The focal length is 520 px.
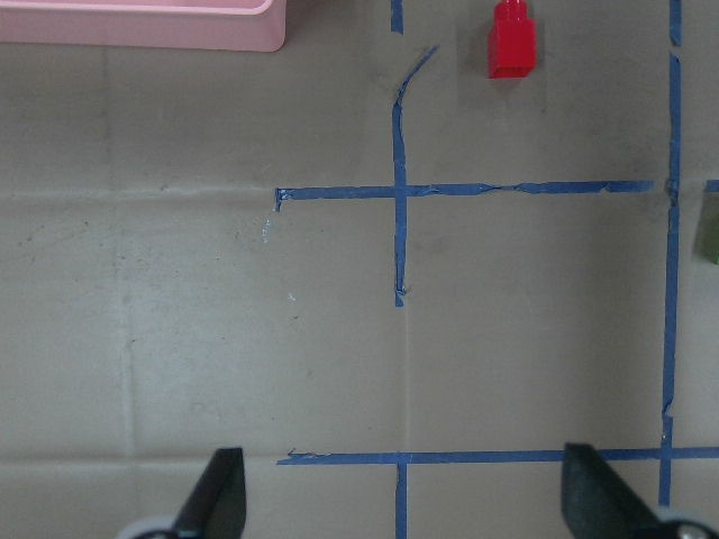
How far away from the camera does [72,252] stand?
1.524ft

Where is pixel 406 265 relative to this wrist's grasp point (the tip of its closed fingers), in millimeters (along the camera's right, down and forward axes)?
(25, -60, 303)

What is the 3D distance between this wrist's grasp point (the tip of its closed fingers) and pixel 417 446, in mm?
333

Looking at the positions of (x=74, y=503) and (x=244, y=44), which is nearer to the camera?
(x=244, y=44)

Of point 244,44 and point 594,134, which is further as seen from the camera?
point 594,134

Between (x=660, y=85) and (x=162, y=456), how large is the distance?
1.819ft

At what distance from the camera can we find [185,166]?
458 millimetres

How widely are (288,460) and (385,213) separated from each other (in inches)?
9.55

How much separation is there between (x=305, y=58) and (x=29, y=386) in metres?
0.387

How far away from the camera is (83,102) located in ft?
1.493

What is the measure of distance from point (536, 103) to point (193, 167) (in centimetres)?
30.5

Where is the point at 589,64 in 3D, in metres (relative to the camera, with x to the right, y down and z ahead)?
(0.193, -0.175, 0.449)

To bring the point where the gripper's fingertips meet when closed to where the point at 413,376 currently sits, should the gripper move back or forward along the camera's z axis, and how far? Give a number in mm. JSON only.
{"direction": "forward", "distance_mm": 310}

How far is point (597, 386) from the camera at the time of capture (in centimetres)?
46.9

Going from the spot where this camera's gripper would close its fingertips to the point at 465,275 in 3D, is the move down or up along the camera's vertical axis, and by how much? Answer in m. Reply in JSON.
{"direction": "up", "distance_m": 0.051}

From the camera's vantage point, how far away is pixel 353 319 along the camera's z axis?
1.530 ft

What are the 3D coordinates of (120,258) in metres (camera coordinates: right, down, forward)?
(-0.220, -0.006, 0.465)

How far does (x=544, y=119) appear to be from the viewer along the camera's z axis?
0.453 meters

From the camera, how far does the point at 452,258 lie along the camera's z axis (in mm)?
462

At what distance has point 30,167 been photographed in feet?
1.508

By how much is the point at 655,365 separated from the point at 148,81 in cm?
51.6

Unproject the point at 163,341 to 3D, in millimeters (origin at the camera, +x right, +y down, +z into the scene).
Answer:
(-183, 69, 469)

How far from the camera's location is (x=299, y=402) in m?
0.472

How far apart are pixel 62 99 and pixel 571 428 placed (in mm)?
541
